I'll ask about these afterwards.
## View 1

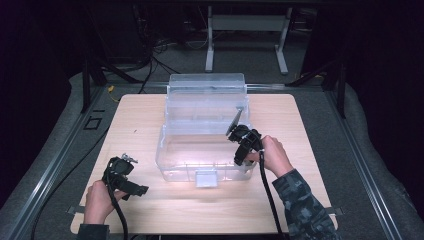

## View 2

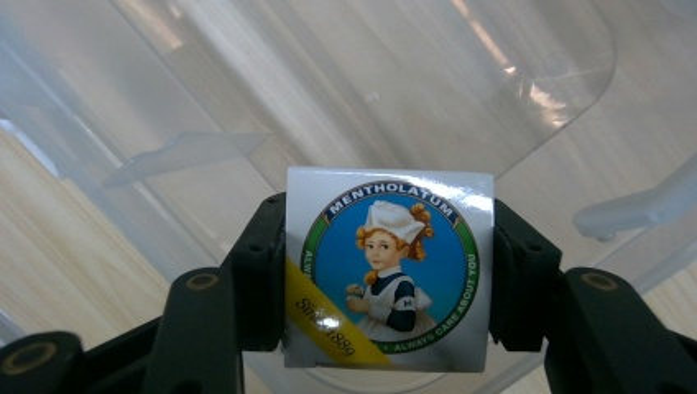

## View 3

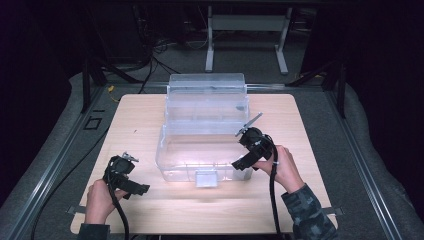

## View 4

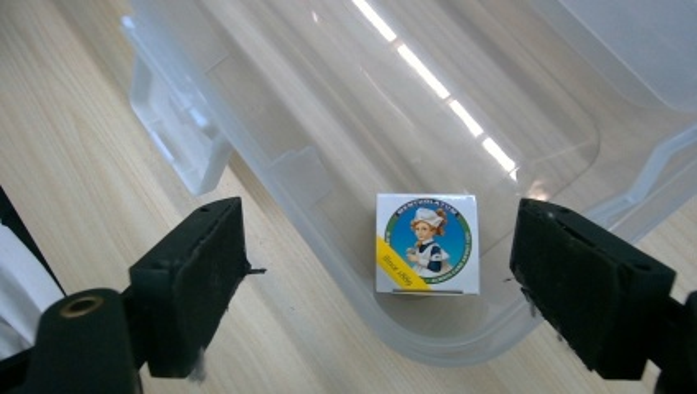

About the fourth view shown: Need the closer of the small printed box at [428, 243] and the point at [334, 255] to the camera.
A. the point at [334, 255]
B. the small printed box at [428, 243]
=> B
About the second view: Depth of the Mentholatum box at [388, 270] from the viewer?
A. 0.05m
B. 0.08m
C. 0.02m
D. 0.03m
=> B
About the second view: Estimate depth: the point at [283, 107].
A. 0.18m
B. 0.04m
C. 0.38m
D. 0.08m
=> A
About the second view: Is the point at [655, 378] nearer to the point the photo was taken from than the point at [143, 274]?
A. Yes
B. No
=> A
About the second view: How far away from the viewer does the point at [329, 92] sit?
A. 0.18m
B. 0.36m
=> A
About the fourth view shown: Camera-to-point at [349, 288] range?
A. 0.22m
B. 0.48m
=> A
